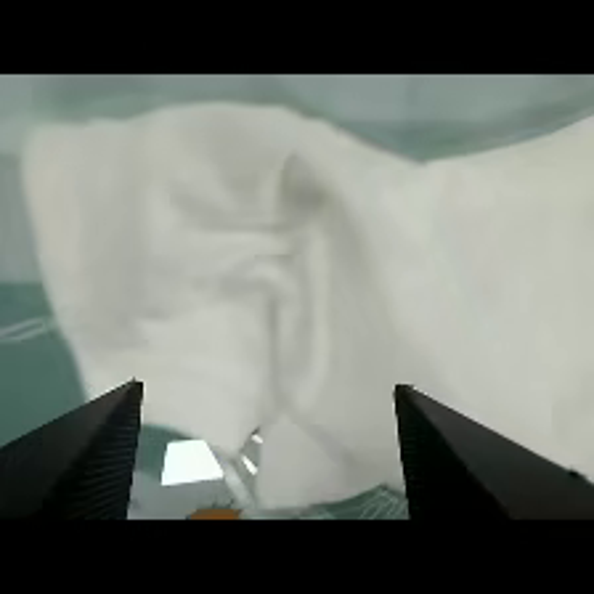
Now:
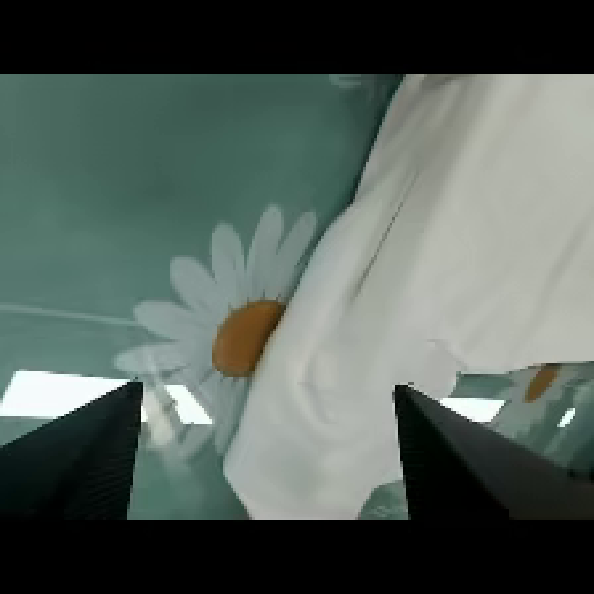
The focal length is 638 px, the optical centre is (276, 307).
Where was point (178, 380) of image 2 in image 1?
out of view
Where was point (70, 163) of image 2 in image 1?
out of view
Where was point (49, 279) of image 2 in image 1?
out of view
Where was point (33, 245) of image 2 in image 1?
out of view
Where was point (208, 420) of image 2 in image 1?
out of view
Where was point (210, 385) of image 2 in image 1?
out of view
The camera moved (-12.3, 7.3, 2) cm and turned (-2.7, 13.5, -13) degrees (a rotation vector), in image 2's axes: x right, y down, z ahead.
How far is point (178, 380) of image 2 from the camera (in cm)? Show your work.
Match in image 1: out of view, so can't triangulate
Estimated depth ≈ 25.5 cm
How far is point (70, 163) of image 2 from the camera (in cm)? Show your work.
Match in image 1: out of view, so can't triangulate
Estimated depth ≈ 18.8 cm
